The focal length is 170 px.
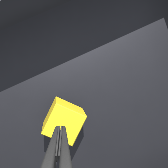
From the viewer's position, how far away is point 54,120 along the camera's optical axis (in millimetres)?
136

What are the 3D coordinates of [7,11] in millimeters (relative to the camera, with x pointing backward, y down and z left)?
(-113, -49, 52)

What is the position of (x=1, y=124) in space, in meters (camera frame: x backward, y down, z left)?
(-0.157, 0.038, 0.077)

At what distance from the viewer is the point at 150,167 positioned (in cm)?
19.1

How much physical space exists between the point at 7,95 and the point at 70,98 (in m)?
0.058

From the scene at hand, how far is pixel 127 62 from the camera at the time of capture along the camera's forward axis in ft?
0.558

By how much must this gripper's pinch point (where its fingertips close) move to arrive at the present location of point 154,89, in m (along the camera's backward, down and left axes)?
(-0.059, -0.026, -0.090)

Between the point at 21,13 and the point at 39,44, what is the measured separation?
0.102 feet

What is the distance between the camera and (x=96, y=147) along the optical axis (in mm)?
176

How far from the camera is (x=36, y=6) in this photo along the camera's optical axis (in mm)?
129

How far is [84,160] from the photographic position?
0.176 metres

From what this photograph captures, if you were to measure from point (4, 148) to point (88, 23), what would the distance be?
0.468 feet

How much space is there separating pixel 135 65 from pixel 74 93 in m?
0.067

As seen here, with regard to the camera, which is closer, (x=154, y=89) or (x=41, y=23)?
(x=41, y=23)

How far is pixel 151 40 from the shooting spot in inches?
6.75

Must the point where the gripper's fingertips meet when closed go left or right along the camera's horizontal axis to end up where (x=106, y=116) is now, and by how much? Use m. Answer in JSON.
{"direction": "right", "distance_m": 0.039}

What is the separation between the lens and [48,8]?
148 mm

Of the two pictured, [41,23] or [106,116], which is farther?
[106,116]

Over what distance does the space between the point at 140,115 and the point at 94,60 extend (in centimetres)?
7.7

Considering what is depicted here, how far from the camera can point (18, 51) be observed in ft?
0.497

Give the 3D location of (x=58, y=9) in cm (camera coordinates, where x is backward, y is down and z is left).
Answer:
(-15.3, -6.7, 2.3)

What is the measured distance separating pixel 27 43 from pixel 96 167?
0.143 meters

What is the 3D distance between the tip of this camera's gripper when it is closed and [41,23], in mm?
95
